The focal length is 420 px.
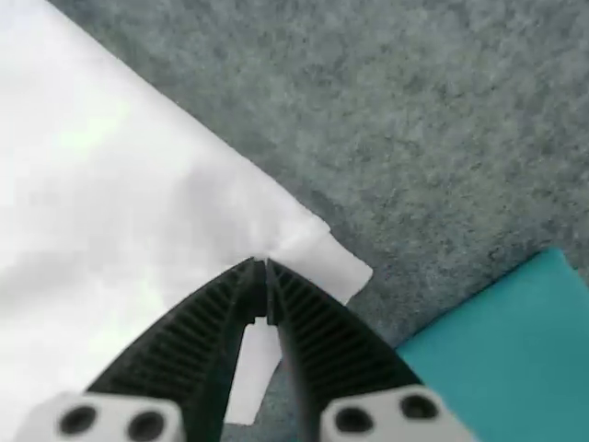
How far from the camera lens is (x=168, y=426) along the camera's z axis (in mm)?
71

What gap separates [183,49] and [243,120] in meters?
0.024

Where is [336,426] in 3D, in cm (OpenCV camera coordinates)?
(0.8, 3.6, 7.3)

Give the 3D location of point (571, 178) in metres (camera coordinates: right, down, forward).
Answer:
(0.085, -0.012, 0.126)

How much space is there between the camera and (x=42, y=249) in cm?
13.1

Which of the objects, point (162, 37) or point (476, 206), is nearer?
point (162, 37)

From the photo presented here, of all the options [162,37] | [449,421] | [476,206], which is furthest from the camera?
[476,206]

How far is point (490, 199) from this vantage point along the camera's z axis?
0.422 ft

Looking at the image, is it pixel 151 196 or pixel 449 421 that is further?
pixel 151 196

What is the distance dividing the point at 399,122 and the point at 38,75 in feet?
0.324

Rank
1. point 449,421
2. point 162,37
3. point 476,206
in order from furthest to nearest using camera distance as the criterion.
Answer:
1. point 476,206
2. point 162,37
3. point 449,421

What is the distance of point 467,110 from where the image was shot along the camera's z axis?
0.388ft

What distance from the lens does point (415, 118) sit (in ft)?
0.390

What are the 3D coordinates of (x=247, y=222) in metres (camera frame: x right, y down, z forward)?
(-0.013, 0.002, 0.129)

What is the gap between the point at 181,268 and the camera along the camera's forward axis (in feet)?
0.438

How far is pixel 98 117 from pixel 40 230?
0.041 m

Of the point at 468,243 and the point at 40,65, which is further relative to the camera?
the point at 468,243

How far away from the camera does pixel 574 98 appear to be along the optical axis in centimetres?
11.8

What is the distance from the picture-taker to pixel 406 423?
7.3 cm

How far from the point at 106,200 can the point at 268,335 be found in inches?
2.72

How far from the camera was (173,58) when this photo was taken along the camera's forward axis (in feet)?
0.365

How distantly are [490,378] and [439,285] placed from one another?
0.035 metres

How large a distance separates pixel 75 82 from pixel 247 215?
5.9 cm
